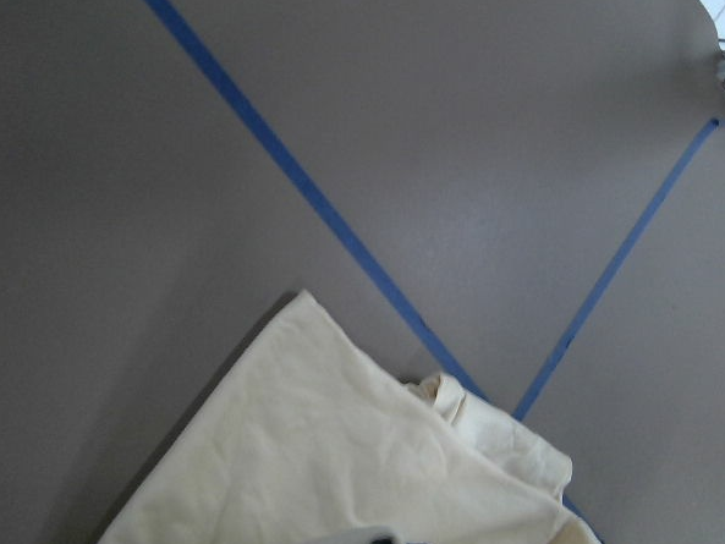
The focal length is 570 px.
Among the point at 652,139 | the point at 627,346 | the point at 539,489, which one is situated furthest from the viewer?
the point at 652,139

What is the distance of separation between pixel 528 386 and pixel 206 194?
0.240 meters

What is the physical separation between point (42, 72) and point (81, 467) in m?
0.178

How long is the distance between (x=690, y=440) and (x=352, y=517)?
31.4 centimetres

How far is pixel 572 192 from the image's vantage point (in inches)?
16.29

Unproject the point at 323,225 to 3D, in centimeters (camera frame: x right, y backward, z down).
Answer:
(-2.2, -31.6, -2.6)

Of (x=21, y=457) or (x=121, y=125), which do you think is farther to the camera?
(x=121, y=125)

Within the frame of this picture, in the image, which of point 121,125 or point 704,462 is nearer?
point 121,125

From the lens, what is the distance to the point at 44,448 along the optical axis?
248 millimetres

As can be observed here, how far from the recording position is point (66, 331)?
0.254 m

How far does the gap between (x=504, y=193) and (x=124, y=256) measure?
9.45 inches

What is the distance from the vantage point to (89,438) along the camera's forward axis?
0.842 ft

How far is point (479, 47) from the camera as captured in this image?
1.246ft

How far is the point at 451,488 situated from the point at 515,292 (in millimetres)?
131

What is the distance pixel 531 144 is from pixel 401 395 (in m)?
0.200

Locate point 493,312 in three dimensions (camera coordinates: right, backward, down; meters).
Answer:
(0.084, -0.367, 0.026)

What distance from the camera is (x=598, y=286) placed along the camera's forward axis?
42.3 cm

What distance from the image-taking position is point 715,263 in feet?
1.639

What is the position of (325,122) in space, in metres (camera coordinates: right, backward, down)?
(-0.021, -0.321, -0.084)

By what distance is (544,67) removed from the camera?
0.408m

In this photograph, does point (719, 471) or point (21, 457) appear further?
point (719, 471)

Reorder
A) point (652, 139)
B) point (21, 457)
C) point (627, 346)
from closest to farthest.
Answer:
point (21, 457) → point (627, 346) → point (652, 139)

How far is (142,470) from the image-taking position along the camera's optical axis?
266mm
